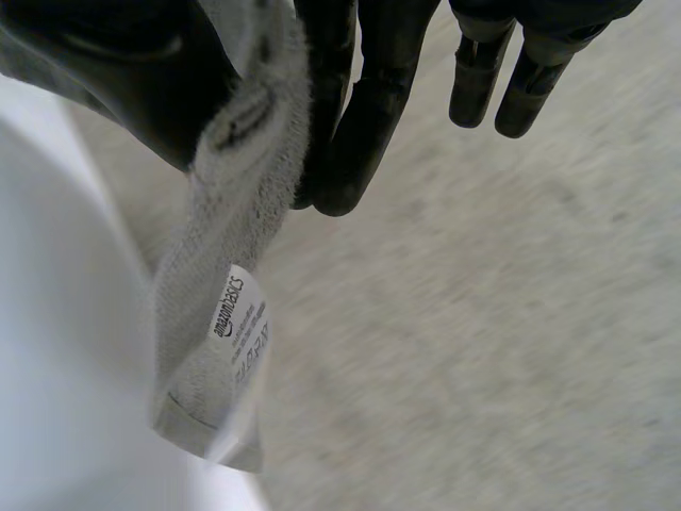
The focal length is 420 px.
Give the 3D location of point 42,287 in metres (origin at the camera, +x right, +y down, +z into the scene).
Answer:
(-0.324, 0.039, 0.456)

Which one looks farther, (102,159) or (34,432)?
(102,159)

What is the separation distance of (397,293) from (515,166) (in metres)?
0.236

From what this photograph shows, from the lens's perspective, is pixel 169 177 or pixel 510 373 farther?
pixel 169 177

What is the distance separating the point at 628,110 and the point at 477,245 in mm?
266

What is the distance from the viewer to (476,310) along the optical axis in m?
0.547

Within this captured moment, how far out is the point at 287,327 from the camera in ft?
1.967

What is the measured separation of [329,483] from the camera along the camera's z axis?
1.799ft

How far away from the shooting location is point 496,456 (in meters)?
0.510

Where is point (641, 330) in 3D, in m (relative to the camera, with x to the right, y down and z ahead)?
(0.367, 0.095, 0.501)

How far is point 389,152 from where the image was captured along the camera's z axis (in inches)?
24.15

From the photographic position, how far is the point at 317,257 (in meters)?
0.609

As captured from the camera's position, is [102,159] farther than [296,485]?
Yes

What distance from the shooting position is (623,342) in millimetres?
503

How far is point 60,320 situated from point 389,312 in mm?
392

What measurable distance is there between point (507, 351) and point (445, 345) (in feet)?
0.251

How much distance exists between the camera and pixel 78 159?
0.695 metres
